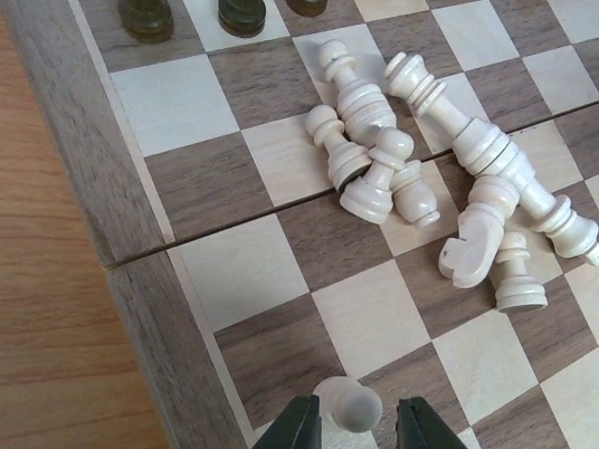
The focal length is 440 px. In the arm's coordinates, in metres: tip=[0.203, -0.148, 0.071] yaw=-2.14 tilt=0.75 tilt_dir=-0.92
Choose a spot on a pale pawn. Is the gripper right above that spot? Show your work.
Pale pawn: pixel (353, 401)
Spot straight below the gripper: (349, 422)
Error right in the image ≈ 0.000 m
Error up in the image ≈ 0.005 m
Image right, in the arm's axes = (cos(yaw), sin(yaw)) = (cos(-2.14), sin(-2.14)) = (-0.539, -0.842)
Image up, in the arm's axes = (-sin(yaw), cos(yaw)) = (0.842, -0.539)
Move = error right × image right + error up × image up = 0.000 × (-0.539, -0.842) + 0.005 × (0.842, -0.539) = (0.004, -0.003) m
Target = tip + move = (0.203, -0.148) + (0.004, -0.003) = (0.207, -0.151) m
Length of the move = √(0.004² + (-0.003)²) = 0.005 m
Lined up (within 0.02 m)? 0.005 < 0.02, so yes
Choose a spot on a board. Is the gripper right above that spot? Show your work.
Board: pixel (162, 354)
Spot straight below the gripper: (349, 422)
Error right in the image ≈ -0.046 m
Error up in the image ≈ 0.017 m
Image right, in the arm's axes = (cos(yaw), sin(yaw)) = (cos(-2.14), sin(-2.14)) = (-0.539, -0.842)
Image up, in the arm's axes = (-sin(yaw), cos(yaw)) = (0.842, -0.539)
Move = error right × image right + error up × image up = -0.046 × (-0.539, -0.842) + 0.017 × (0.842, -0.539) = (0.039, 0.030) m
Target = tip + move = (0.203, -0.148) + (0.039, 0.030) = (0.242, -0.118) m
Length of the move = √(0.039² + 0.030²) = 0.049 m
Lined up (within 0.02 m)? 0.049 ≥ 0.02, so no
